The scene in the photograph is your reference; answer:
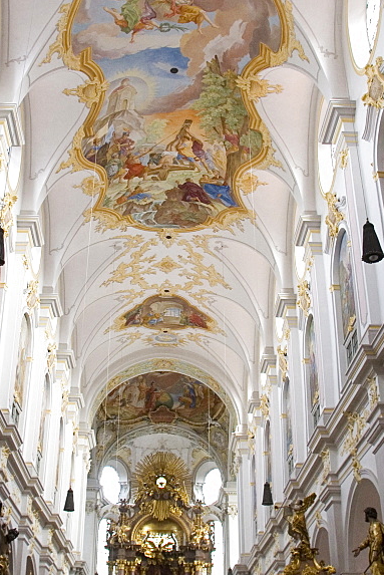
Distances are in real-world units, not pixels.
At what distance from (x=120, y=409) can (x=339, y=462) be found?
23.3 meters

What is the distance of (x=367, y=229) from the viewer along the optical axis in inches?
442

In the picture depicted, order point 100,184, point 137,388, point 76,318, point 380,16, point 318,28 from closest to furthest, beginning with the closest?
point 380,16, point 318,28, point 100,184, point 76,318, point 137,388

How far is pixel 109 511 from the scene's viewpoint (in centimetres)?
3944

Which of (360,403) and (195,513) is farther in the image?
(195,513)

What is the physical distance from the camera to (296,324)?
72.8ft

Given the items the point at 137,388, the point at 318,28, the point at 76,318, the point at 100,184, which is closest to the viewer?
the point at 318,28

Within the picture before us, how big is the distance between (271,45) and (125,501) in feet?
82.9

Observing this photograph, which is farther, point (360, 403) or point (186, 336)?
point (186, 336)

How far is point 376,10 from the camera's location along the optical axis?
600 inches

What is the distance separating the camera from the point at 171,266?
91.4 feet

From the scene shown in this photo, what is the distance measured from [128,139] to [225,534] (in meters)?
23.1

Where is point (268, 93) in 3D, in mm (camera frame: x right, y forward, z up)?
(1712, 19563, 4356)

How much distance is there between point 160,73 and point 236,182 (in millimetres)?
4136

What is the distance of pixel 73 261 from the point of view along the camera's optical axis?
2625cm

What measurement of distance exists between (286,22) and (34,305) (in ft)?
30.6

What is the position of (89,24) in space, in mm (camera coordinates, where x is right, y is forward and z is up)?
(-2149, 18109, 5523)

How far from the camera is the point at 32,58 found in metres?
17.2

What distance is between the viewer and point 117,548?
37.0 metres

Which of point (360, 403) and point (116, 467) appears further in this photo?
point (116, 467)

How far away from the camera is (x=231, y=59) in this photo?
19218 mm

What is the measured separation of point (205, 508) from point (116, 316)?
1267 centimetres

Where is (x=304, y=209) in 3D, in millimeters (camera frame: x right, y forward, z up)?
(2545, 19825, 1778)
